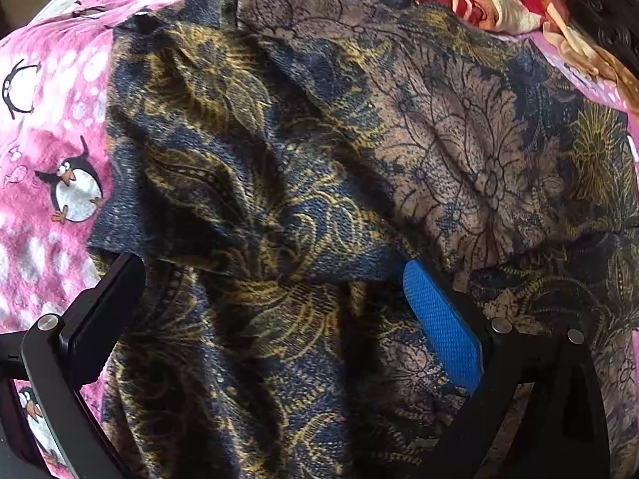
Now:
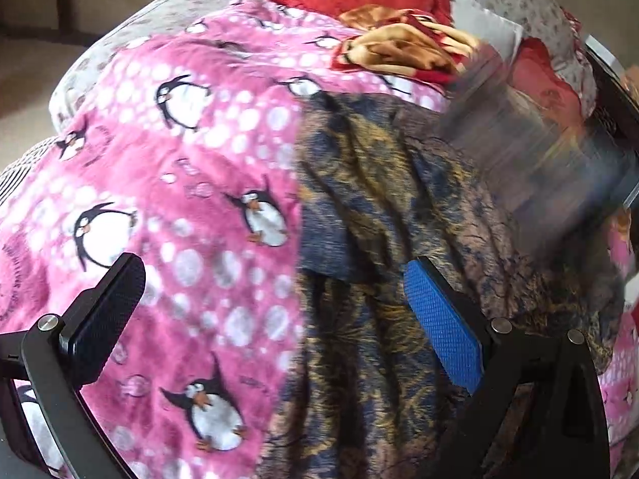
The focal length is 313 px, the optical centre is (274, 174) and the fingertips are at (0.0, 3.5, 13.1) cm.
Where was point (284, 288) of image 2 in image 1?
[92, 274]
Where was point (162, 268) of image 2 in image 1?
out of view
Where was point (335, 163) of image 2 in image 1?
[139, 94]
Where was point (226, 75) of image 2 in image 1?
[54, 43]
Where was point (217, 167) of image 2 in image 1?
[38, 145]
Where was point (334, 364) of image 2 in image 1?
[152, 379]
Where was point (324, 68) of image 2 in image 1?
out of view
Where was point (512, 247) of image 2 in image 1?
[483, 151]
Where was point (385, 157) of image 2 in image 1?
[217, 62]
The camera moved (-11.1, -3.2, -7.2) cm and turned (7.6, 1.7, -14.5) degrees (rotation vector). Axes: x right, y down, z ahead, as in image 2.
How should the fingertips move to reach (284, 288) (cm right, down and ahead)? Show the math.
In image 1: (92, 274)
Lens distortion: too large to triangulate
Depth ≈ 19.4 cm
Right of the camera ≈ 0.7 cm
Down from the camera ≈ 7.4 cm
Offset = (right, down, depth) - fingertips = (0.7, 7.4, 19.4) - (0.0, 3.5, 13.1) = (0.7, 3.9, 6.3) cm
Would the fingertips close on that exact spot? no
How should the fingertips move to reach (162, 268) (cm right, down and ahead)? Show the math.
In image 1: out of view, so can't triangulate
Depth ≈ 17.4 cm
Right of the camera ≈ -6.7 cm
Down from the camera ≈ 5.6 cm
Offset = (right, down, depth) - fingertips = (-6.7, 5.6, 17.4) - (0.0, 3.5, 13.1) = (-6.7, 2.1, 4.3) cm
Would the fingertips close on that exact spot? no
